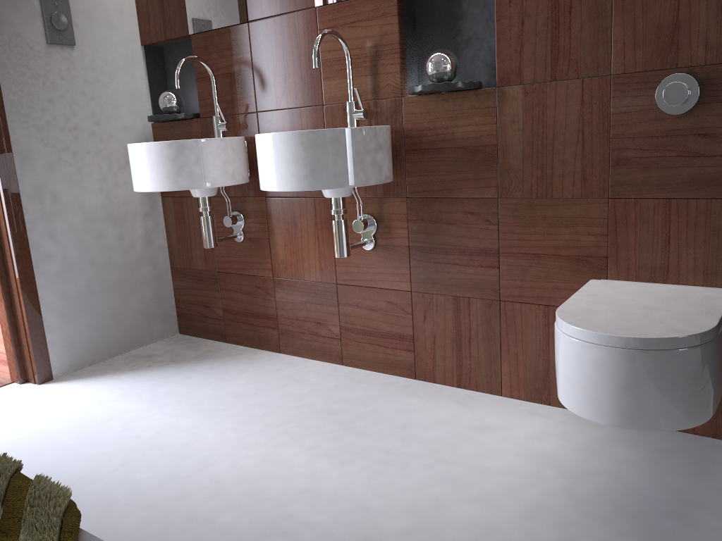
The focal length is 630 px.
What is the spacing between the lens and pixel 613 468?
60.9 inches

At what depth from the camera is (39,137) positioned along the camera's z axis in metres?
2.31

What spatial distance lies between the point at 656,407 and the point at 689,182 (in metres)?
0.65

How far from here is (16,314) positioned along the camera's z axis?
2.34m

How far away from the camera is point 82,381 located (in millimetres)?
2375

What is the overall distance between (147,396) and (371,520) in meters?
1.11

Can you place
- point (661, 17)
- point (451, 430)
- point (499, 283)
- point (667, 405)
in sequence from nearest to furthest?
point (667, 405)
point (661, 17)
point (451, 430)
point (499, 283)

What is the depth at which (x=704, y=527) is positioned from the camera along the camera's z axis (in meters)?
1.30

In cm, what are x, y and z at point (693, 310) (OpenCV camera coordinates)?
(70, 8, 132)

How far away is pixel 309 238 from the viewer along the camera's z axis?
2.32 m

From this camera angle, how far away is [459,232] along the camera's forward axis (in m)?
1.96

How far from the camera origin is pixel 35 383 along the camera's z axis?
238 cm

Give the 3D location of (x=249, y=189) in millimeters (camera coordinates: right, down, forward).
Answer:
(-436, -315, 2441)

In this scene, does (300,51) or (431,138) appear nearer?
(431,138)

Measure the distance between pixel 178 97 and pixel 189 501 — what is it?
1.66 metres

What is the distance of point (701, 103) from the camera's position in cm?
151

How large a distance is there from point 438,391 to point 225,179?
40.4 inches

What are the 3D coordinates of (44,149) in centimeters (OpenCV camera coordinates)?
(-118, -45, 233)

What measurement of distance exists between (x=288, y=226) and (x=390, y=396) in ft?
2.48

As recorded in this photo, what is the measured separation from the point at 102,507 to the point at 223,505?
0.30 metres

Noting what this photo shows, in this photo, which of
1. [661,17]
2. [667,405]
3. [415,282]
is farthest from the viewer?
[415,282]

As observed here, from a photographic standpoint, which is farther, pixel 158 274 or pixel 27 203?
pixel 158 274

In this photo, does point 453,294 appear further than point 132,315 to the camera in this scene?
No
